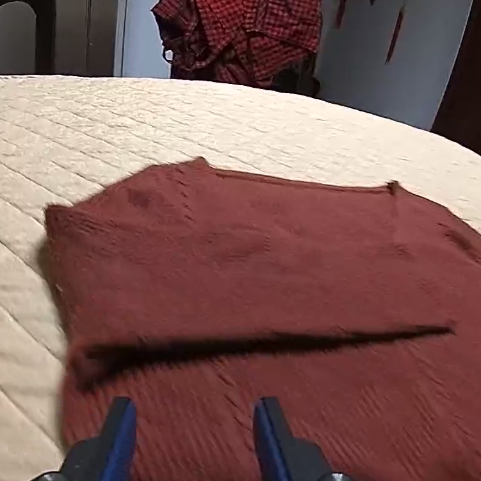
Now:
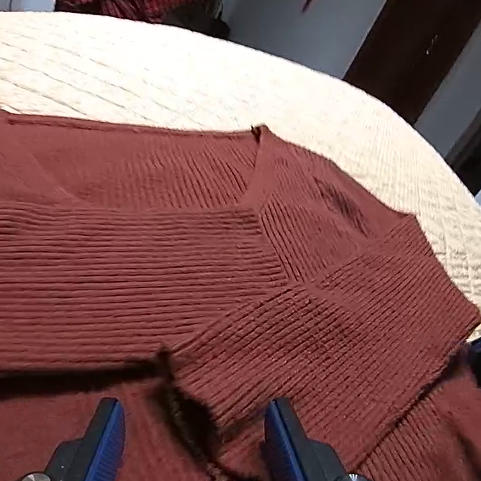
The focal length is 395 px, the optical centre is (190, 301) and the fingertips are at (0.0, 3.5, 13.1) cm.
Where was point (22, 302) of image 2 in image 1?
[283, 296]
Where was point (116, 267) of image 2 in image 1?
[334, 278]
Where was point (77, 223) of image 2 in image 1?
[297, 249]
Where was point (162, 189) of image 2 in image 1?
[341, 229]
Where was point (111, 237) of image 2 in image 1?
[323, 260]
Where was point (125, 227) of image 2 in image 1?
[329, 253]
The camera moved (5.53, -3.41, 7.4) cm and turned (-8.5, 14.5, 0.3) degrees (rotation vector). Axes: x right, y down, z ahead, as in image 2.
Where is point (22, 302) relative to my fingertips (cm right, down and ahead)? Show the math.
Same point in image 1: (283, 296)
Lens distortion: too large to triangulate
Depth by eye ≈ 12.9 cm
Right of the camera ≈ -5.9 cm
Down from the camera ≈ 0.0 cm
Offset = (right, down, depth) - fingertips = (-5.9, 0.0, 12.9) - (0.0, 3.5, 13.1) = (-5.9, -3.5, -0.2) cm
Is that point where the fingertips would close? no
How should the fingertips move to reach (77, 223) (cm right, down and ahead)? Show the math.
Same point in image 1: (297, 249)
Lens distortion: too large to triangulate
Depth by eye ≈ 15.9 cm
Right of the camera ≈ -4.7 cm
Down from the camera ≈ -3.3 cm
Offset = (right, down, depth) - fingertips = (-4.7, -3.3, 15.9) - (0.0, 3.5, 13.1) = (-4.7, -6.8, 2.8) cm
Is that point where the fingertips would close? no
